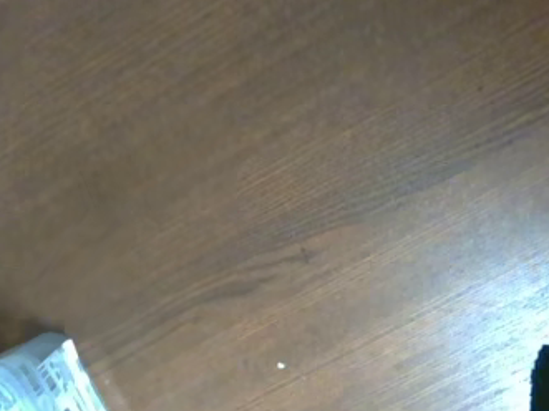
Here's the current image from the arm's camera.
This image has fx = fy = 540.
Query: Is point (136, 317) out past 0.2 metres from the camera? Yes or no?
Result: yes
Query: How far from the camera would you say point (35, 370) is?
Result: approximately 0.327 metres
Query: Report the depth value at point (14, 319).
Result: approximately 0.398 metres
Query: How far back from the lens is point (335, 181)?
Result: approximately 0.389 metres
